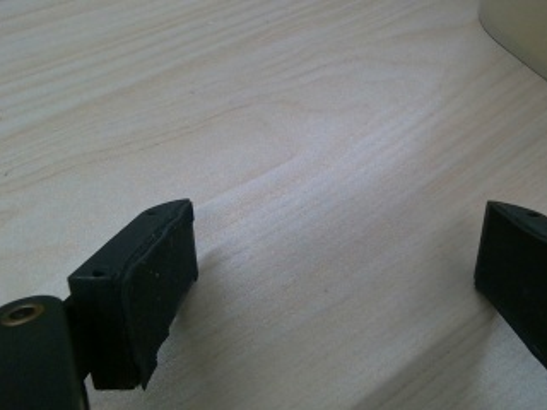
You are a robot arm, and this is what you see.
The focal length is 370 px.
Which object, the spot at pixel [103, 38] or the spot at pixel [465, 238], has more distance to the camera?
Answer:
spot at pixel [103, 38]
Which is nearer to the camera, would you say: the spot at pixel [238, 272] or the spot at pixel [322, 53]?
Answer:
spot at pixel [238, 272]
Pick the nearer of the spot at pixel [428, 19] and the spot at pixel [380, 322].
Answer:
spot at pixel [380, 322]
